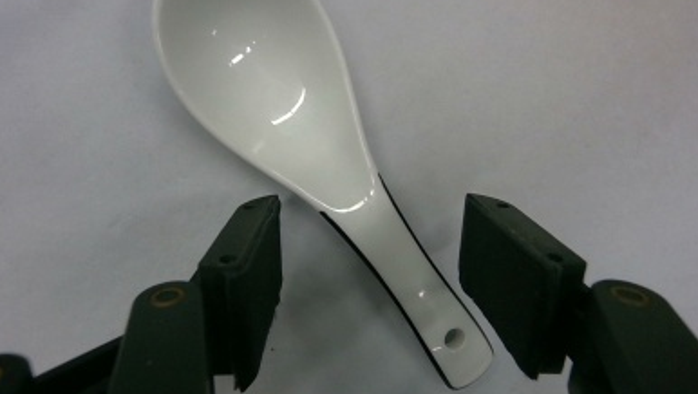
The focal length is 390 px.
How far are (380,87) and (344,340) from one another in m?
0.075

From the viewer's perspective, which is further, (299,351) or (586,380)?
(299,351)

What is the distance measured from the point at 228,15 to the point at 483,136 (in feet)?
0.260

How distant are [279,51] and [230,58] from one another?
0.042 ft

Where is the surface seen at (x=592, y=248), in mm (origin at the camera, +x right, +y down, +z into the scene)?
(77, 16, 125)

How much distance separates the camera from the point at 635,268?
12.7 centimetres

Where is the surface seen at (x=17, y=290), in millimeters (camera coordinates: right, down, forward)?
(-89, 25, 101)

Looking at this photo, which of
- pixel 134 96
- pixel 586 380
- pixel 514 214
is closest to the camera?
pixel 586 380

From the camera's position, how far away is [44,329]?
0.102 metres

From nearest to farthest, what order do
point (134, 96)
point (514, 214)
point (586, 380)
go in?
point (586, 380), point (514, 214), point (134, 96)

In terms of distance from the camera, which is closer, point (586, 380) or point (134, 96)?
point (586, 380)

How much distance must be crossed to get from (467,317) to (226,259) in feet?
0.233

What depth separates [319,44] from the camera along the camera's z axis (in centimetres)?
10.2

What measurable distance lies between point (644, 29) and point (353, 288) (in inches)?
4.91

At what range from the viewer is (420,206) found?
0.384 feet

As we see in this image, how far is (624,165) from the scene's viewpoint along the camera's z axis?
12.7cm

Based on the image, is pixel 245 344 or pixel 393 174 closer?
pixel 245 344

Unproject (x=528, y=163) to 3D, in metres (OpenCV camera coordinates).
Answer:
(0.055, -0.010, 0.122)

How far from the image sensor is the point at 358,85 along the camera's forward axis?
0.115 meters

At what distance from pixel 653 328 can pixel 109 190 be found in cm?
12.1

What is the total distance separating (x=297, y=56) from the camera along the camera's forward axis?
0.103 meters

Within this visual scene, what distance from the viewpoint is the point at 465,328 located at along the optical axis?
4.24 inches

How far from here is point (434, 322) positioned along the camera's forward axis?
10.5 centimetres
